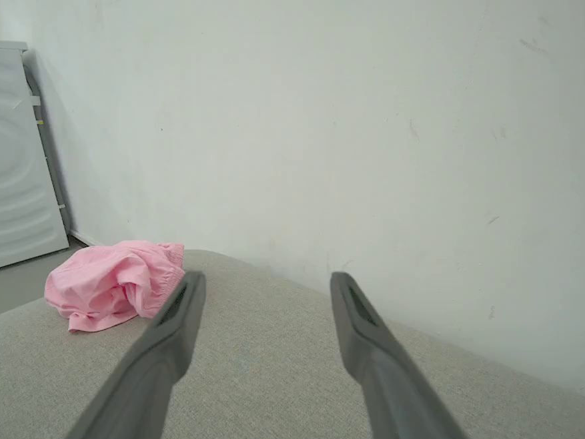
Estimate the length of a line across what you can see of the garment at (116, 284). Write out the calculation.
Physical span ~ 10.0 cm
Endpoints: (110, 246), (122, 322)
Span in the image = sqrt((122 - 110)**2 + (322 - 246)**2) = 77 px
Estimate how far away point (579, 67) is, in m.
0.316
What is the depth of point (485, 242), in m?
0.427
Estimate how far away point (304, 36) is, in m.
0.515
